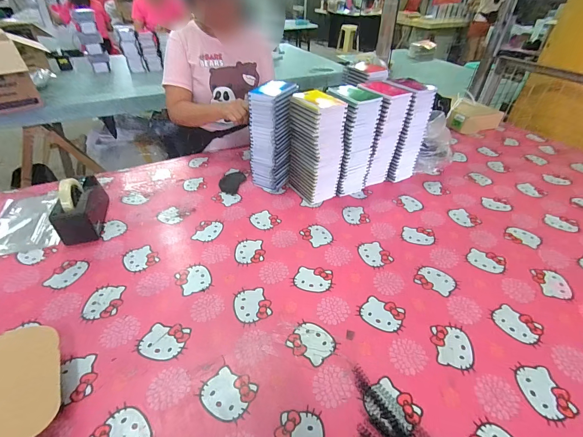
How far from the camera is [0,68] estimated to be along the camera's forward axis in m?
1.321

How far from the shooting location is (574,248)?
75.1 cm

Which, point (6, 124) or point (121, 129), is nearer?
point (6, 124)

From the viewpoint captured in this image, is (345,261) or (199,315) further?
(345,261)

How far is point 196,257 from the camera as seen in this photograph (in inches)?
27.97

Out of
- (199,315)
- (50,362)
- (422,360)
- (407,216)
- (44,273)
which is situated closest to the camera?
(50,362)

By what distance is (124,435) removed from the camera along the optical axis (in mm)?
431

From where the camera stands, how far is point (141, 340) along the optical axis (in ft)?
1.792

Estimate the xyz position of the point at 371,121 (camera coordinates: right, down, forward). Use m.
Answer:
(0.216, -0.262, 0.791)

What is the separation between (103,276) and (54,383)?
0.266m

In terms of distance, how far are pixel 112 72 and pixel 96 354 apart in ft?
7.339

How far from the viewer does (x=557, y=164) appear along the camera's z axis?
1.100 meters

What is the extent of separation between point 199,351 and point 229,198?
1.571 ft

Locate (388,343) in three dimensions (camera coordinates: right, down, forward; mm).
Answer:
(179, 232, 546)

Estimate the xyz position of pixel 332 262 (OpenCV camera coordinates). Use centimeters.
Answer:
(9.6, 10.5, 70.2)

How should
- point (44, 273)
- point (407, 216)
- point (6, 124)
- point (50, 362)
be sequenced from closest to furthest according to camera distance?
point (50, 362), point (44, 273), point (407, 216), point (6, 124)

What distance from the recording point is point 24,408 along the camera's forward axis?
1.353 feet

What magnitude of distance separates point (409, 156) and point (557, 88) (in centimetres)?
96.6

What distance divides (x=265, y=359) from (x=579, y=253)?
0.815m

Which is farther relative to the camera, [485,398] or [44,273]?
[44,273]

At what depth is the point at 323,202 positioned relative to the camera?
888 mm

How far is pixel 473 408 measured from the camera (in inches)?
18.37

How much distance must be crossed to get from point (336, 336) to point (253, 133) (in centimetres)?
58.4
